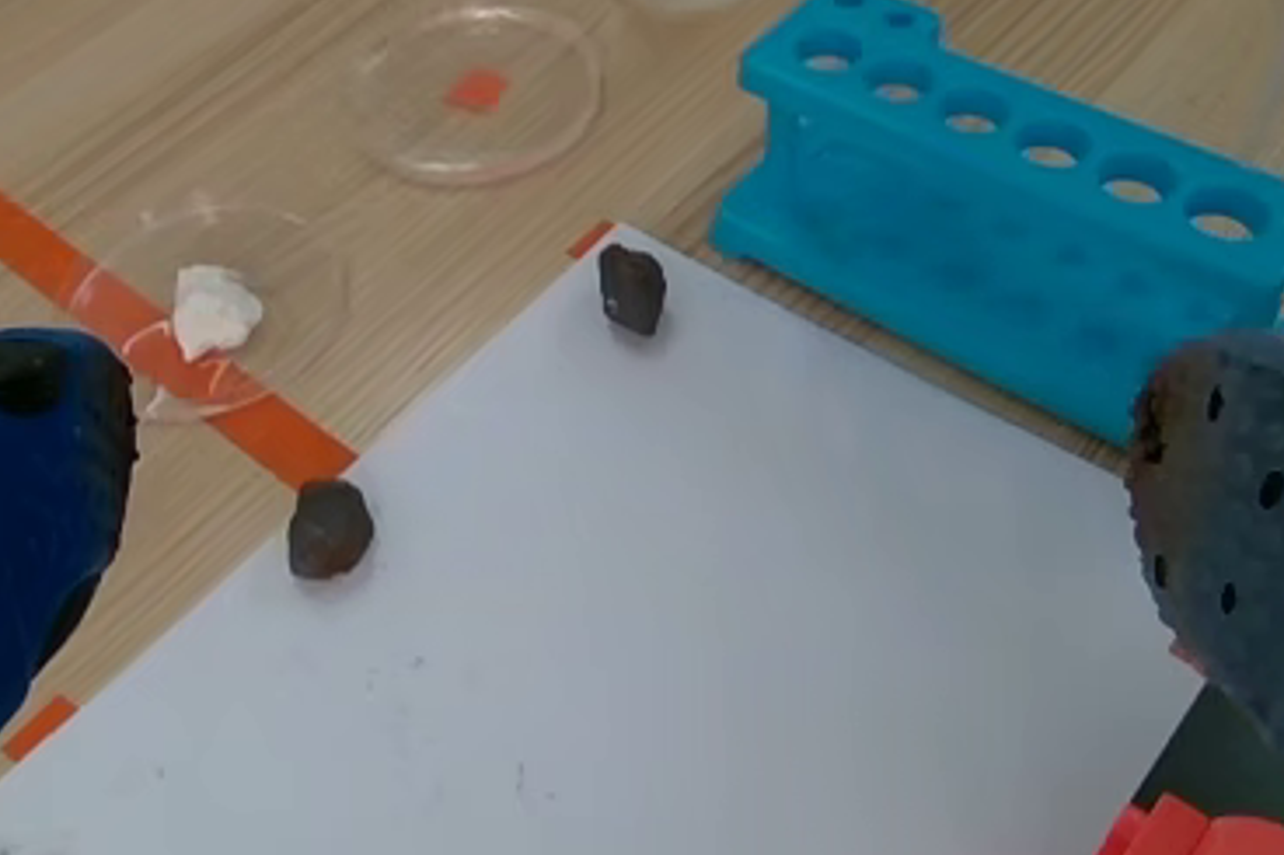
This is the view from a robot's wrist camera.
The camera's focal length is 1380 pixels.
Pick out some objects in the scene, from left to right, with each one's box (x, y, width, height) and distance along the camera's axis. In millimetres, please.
- clear petri dish: [66, 202, 283, 220], 441 mm
- dark brown stone: [286, 482, 87, 97], 355 mm
- clear petri dish: [345, 3, 255, 182], 491 mm
- orange tape strip: [447, 66, 62, 49], 491 mm
- dark brown stone: [600, 244, 66, 95], 400 mm

